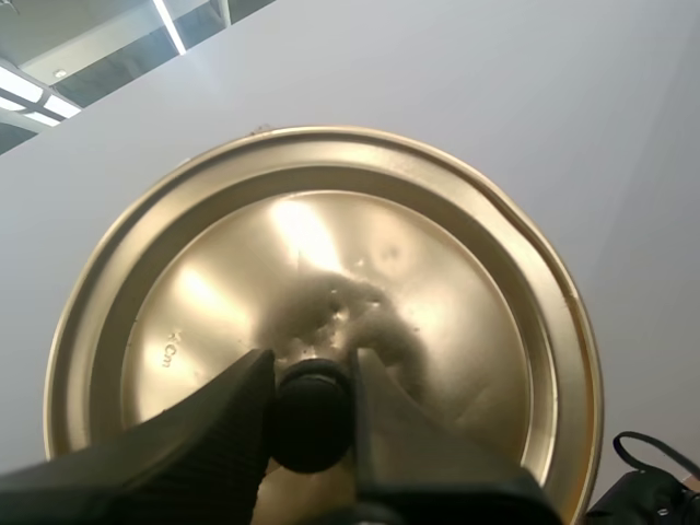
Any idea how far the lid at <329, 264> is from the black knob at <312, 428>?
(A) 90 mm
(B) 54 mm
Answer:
B
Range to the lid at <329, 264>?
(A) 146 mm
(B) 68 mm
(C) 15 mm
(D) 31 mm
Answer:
A
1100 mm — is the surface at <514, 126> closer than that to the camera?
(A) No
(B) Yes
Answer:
B
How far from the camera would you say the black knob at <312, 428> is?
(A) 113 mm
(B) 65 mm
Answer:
A
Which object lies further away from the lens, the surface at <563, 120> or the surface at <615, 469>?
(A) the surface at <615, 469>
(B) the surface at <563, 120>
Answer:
A
